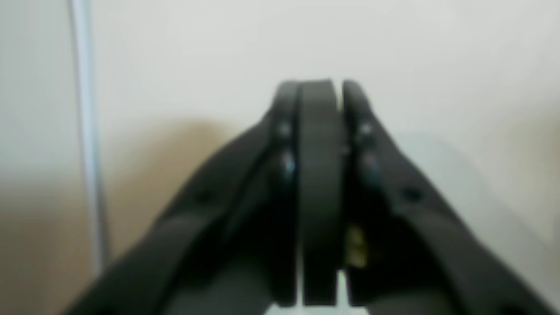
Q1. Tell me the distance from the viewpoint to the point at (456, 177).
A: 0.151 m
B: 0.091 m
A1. A

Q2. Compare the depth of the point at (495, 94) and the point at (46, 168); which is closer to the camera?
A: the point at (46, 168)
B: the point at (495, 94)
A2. B

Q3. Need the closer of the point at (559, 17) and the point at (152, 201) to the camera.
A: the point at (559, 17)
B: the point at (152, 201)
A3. A

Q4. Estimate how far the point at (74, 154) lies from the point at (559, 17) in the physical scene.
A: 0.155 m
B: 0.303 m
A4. A

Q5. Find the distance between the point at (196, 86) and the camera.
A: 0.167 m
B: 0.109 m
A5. A

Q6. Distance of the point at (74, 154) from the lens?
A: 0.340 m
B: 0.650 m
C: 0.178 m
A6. C

